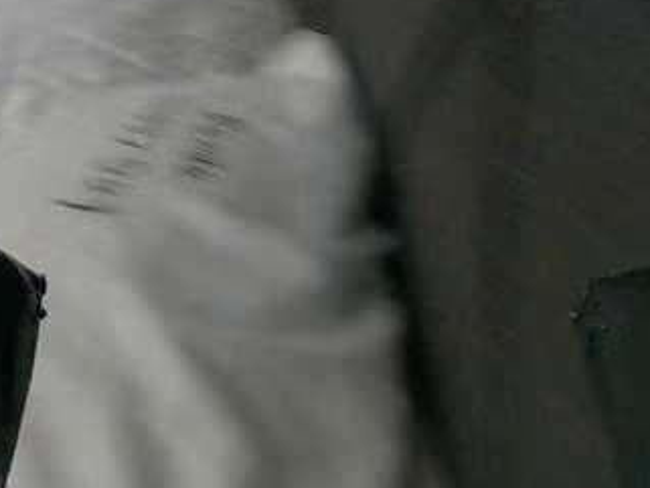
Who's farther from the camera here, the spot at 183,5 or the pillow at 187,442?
the spot at 183,5
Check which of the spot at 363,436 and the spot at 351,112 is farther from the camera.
the spot at 351,112
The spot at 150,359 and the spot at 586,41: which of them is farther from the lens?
the spot at 150,359
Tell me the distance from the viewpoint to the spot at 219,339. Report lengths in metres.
0.321m
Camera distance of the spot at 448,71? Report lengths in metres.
0.288m
